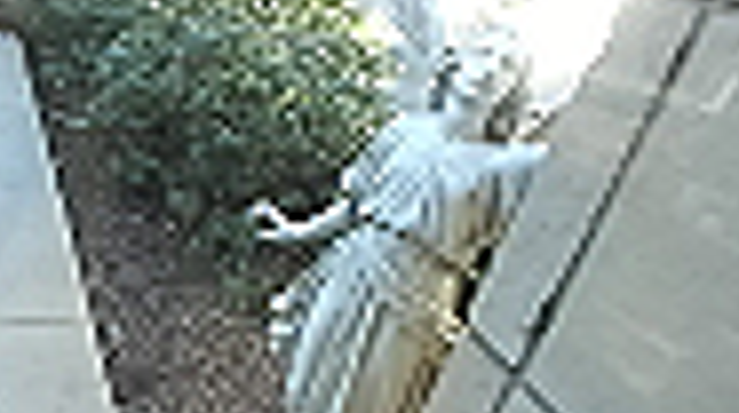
How far away does the surface at (711, 11) sit from the point where this was shot, in m? Number only.
Answer:
0.656
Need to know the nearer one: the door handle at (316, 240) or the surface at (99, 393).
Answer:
no door handle visible
Kindly provide the distance between the surface at (591, 385) and the surface at (719, 154). Report lengths in m. Number only.
Answer:
0.229
Point to a white statue, then give the depth in m.
Answer:
(369, 329), 1.212 m
